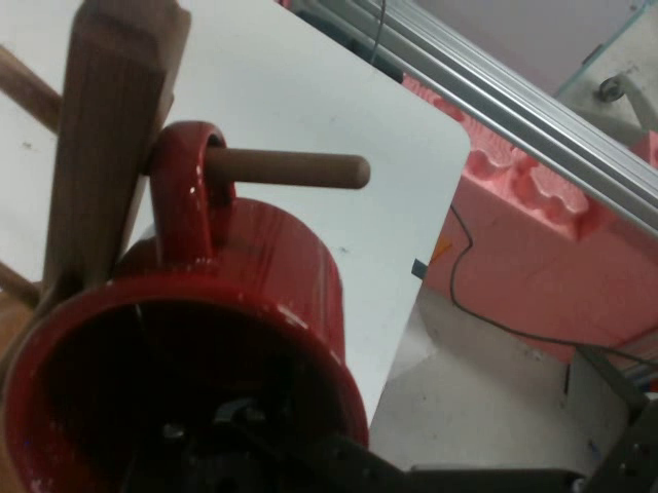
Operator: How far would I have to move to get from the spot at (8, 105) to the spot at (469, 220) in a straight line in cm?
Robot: Best guess: 79.9 centimeters.
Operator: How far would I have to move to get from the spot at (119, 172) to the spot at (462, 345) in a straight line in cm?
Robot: Best guess: 121.0 centimeters.
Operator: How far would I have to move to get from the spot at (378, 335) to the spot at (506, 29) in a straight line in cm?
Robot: Best guess: 66.4 centimeters.
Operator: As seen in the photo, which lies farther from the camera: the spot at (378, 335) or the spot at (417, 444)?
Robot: The spot at (417, 444), I'd say.
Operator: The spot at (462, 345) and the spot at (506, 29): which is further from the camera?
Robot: The spot at (462, 345), it's more distant.
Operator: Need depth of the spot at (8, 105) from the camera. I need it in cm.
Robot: I'd estimate 47.1 centimeters.
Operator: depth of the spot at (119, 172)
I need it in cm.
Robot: That's 16.9 centimeters.
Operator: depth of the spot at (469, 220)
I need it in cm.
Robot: 110.1 centimeters from the camera.
